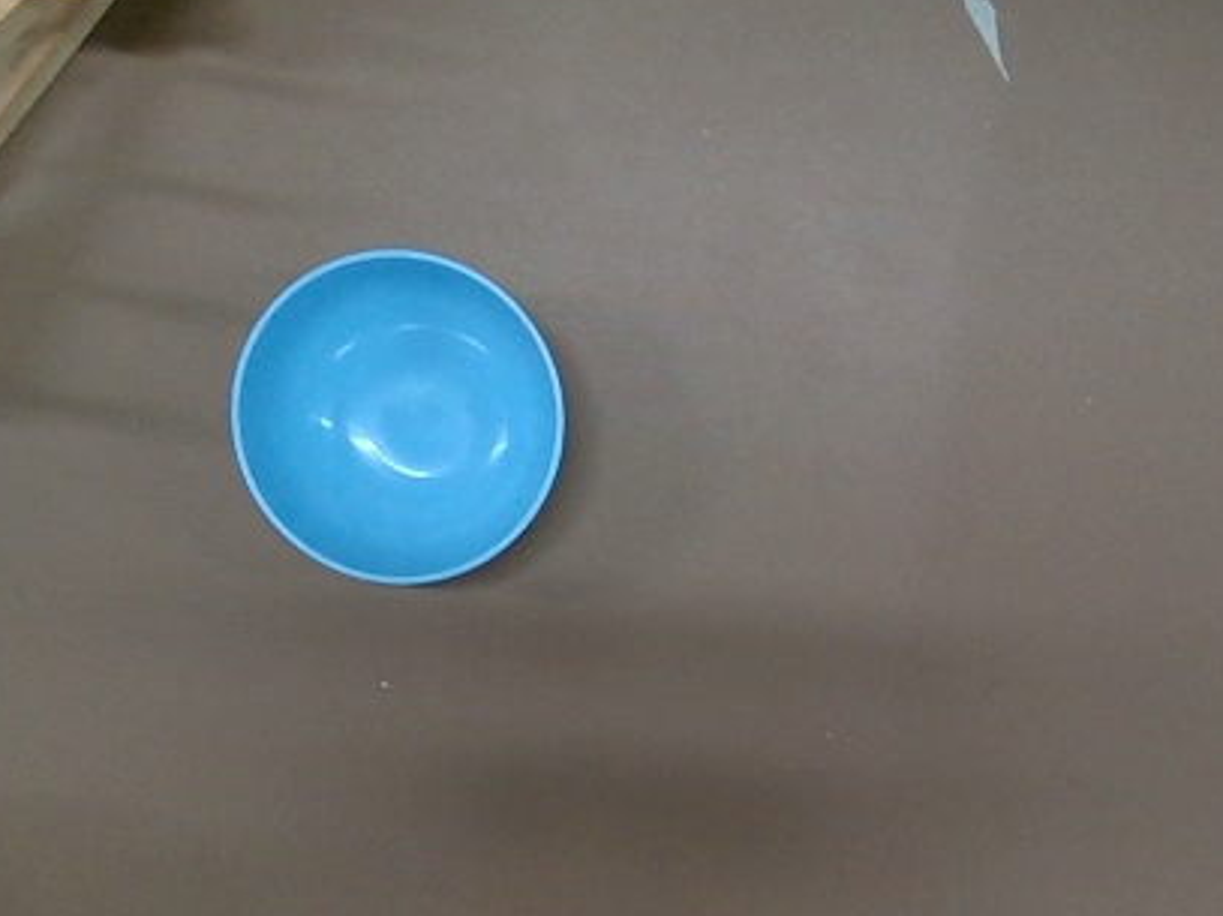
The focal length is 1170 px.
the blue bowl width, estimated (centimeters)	13.4
